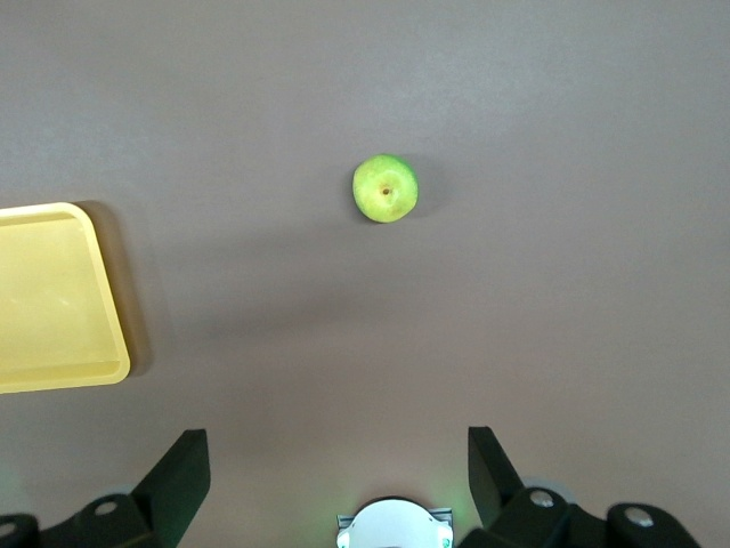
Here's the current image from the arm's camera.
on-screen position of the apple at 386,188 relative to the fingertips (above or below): above
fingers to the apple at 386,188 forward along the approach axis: 36.1 cm
